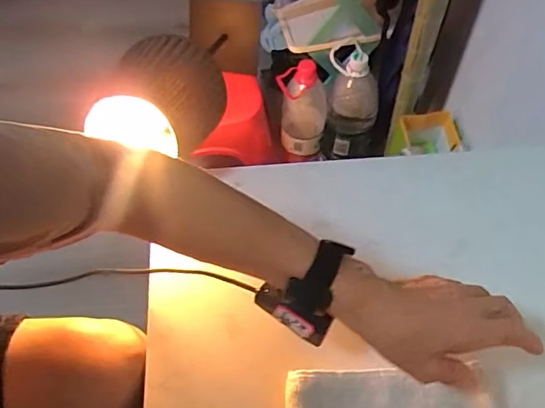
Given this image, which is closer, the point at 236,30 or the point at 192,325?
the point at 192,325

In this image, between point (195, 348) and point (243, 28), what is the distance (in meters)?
0.57

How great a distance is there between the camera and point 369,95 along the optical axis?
2.997 ft

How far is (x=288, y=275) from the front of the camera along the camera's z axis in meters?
0.38

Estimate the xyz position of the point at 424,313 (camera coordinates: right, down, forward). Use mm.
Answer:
(118, 86, 392)

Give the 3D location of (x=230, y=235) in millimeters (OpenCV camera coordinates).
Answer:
(-31, 24, 373)

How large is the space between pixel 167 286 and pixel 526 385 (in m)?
0.35

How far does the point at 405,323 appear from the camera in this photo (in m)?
0.39

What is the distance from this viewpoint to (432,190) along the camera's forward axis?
561 mm

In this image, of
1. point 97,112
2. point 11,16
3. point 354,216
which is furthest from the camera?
point 11,16

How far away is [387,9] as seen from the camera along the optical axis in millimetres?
809

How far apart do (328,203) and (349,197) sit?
0.03 m

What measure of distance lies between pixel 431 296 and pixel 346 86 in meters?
0.56

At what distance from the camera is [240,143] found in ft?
2.79

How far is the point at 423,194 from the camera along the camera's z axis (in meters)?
0.56

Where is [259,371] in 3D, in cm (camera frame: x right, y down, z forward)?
(-1.2, 15.7, 47.0)

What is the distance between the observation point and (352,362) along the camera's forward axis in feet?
1.53

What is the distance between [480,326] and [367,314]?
0.09 m

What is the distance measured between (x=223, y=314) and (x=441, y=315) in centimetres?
21.0

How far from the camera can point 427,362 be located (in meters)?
0.39

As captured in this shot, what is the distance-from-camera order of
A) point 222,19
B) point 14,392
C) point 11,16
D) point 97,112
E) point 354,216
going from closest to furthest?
1. point 14,392
2. point 97,112
3. point 354,216
4. point 222,19
5. point 11,16

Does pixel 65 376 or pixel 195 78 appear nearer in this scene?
pixel 65 376

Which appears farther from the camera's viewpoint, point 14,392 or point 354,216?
point 354,216
